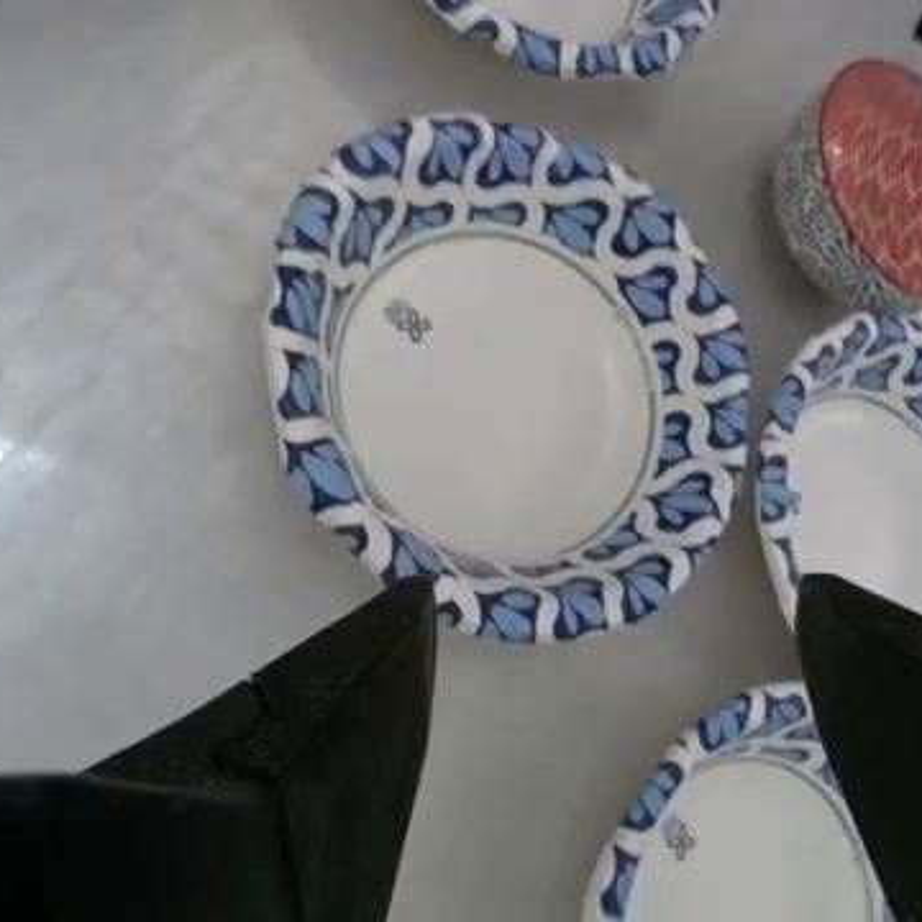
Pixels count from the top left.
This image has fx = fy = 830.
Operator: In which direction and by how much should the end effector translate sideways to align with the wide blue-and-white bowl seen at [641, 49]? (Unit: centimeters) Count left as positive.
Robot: -2.9
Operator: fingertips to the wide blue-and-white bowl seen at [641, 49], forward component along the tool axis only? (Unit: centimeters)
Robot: 28.0
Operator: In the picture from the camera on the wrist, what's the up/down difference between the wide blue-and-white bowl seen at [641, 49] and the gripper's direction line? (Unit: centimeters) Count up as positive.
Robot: +10.2
